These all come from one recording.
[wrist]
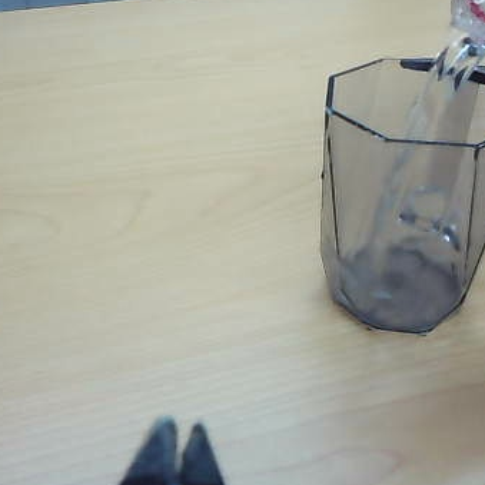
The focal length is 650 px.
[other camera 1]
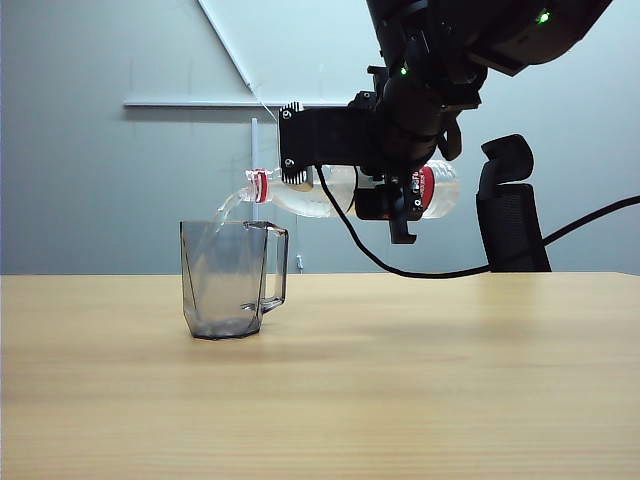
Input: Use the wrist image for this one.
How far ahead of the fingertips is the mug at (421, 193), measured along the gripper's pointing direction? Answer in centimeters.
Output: 14.8
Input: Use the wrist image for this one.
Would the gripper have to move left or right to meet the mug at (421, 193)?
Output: right
